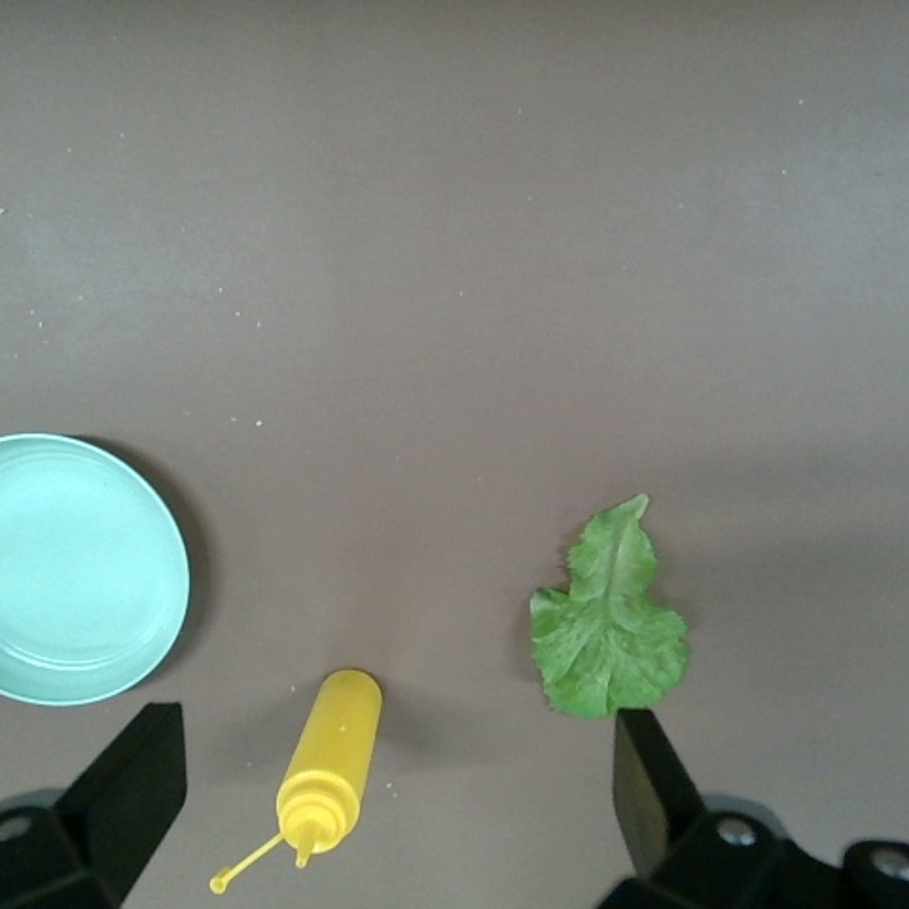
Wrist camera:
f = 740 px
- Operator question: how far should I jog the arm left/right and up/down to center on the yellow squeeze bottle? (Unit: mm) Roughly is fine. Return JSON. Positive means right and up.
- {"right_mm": -62, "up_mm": -154}
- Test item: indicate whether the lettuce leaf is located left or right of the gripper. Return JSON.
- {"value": "right"}
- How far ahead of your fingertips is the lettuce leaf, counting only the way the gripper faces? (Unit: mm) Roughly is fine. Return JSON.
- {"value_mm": 360}
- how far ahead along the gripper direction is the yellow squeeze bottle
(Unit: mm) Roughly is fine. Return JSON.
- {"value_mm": 233}
